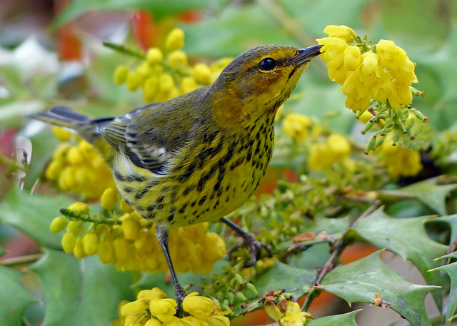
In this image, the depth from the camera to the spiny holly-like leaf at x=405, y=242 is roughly 272mm.
